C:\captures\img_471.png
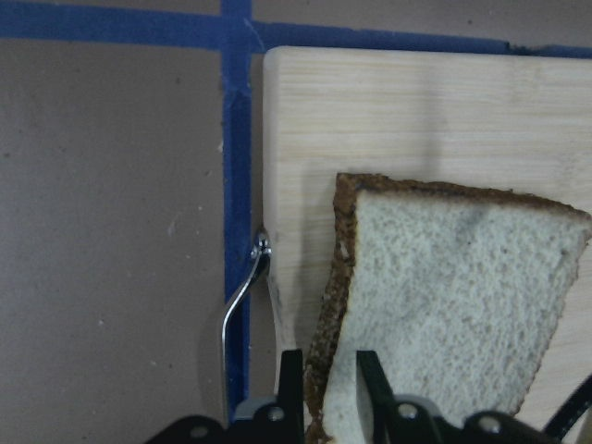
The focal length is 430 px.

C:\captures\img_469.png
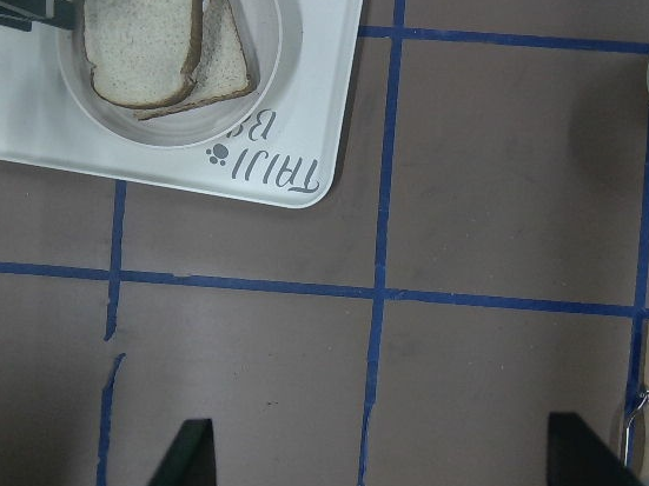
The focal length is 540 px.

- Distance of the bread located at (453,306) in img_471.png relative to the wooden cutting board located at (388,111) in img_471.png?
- approx. 7.3 cm
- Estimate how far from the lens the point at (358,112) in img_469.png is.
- approx. 49.6 cm
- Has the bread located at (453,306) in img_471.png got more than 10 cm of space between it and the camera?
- yes
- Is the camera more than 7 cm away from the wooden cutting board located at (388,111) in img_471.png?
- yes
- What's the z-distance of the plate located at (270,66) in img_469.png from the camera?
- approx. 49.7 cm
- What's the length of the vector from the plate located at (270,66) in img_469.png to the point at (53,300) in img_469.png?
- approx. 29.7 cm
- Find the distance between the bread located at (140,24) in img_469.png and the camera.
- approx. 45.8 cm
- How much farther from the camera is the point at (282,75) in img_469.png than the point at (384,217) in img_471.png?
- 35.9 cm
